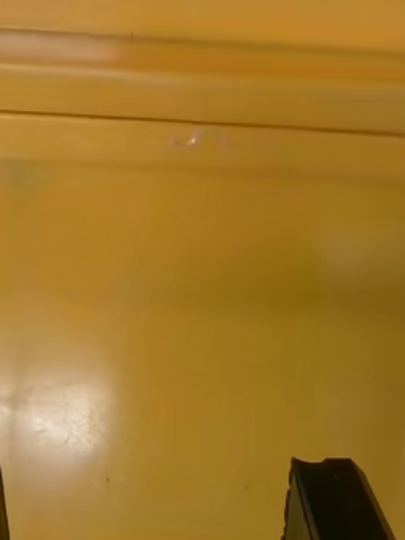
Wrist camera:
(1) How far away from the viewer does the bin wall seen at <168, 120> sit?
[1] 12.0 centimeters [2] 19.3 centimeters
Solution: [2]
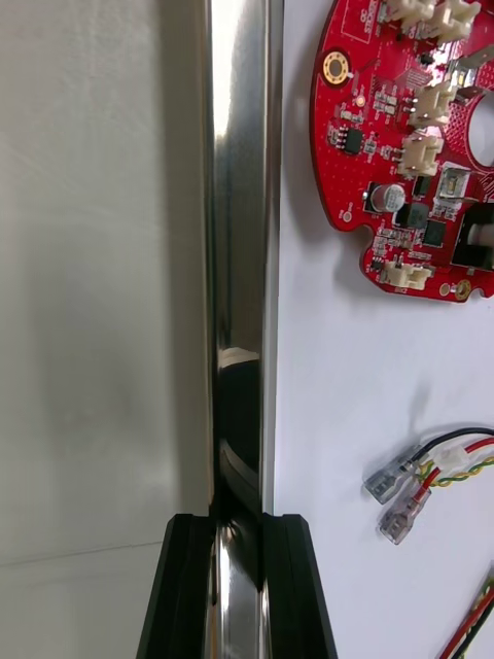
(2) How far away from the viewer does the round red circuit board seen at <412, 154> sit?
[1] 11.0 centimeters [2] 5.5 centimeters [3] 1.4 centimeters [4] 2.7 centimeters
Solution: [1]
